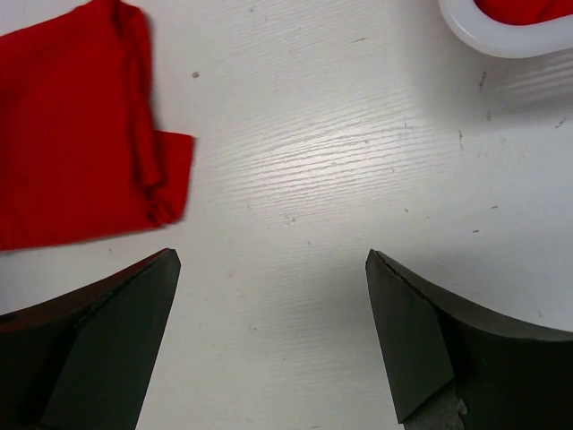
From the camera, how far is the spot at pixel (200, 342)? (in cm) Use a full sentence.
The spot at pixel (200, 342) lies at roughly 32.2 cm from the camera.
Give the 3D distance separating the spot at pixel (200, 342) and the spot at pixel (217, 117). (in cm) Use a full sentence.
The spot at pixel (200, 342) and the spot at pixel (217, 117) sit about 20.4 cm from each other.
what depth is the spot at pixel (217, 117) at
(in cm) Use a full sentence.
Relative to the camera, the spot at pixel (217, 117) sits at a depth of 30.7 cm.
